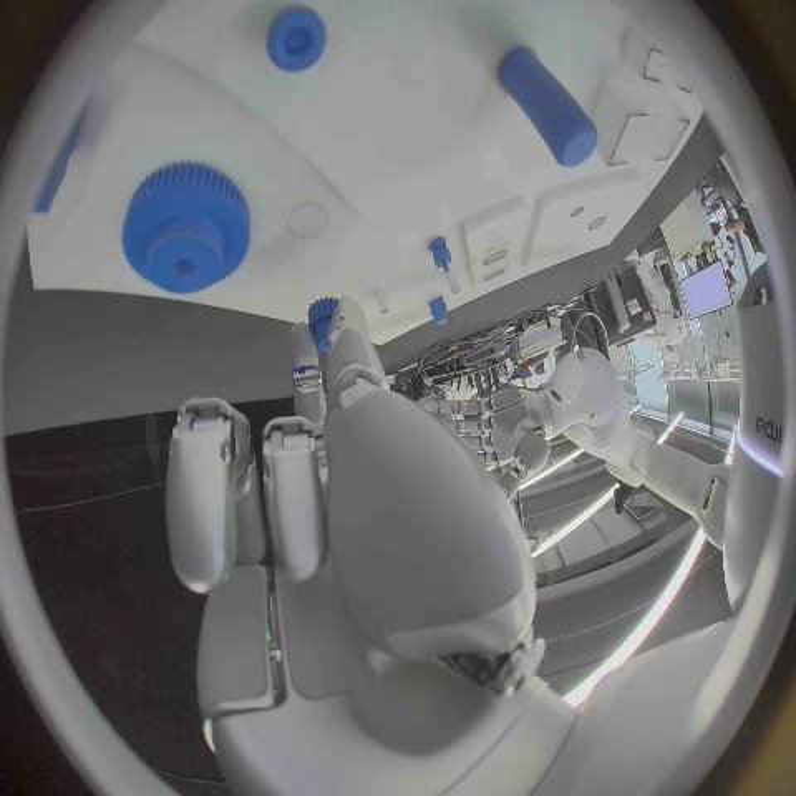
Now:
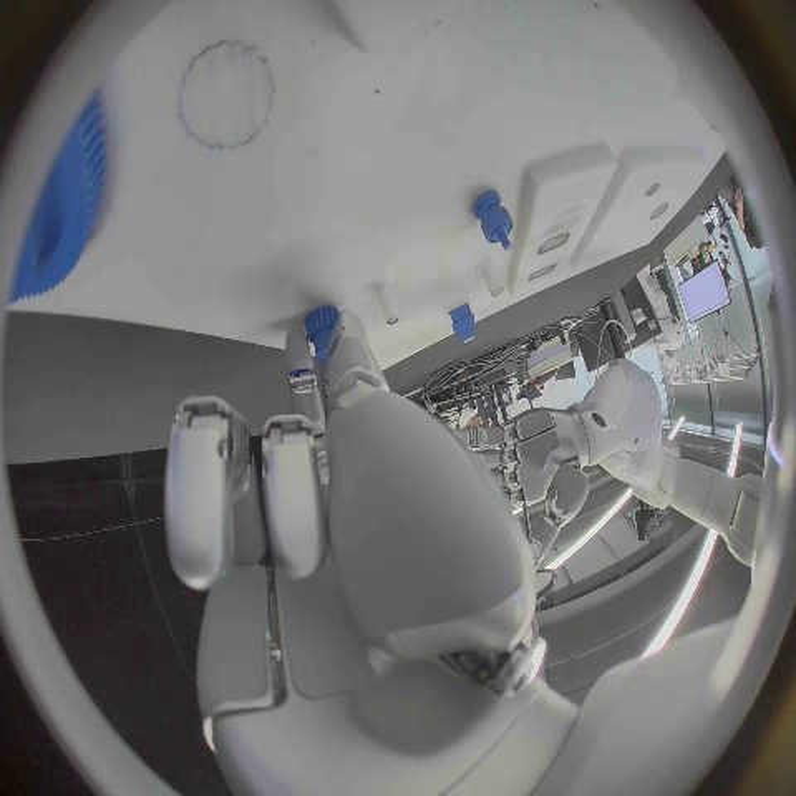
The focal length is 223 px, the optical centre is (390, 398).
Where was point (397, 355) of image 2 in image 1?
[393, 332]
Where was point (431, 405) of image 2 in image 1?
[428, 378]
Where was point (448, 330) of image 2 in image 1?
[429, 316]
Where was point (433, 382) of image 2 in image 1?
[428, 357]
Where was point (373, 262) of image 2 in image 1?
[372, 278]
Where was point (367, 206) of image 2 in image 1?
[367, 255]
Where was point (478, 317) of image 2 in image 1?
[450, 307]
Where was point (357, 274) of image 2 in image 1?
[362, 284]
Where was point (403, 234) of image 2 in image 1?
[388, 264]
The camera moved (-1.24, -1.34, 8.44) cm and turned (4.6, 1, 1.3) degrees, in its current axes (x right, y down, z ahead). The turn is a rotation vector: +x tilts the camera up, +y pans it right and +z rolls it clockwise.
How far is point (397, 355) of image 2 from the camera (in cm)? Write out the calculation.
Match in image 1: (393, 332)
Lens distortion: too large to triangulate
Estimated depth ≈ 25.6 cm
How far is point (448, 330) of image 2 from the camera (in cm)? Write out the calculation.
Match in image 1: (429, 316)
Lens distortion: too large to triangulate
Estimated depth ≈ 23.7 cm
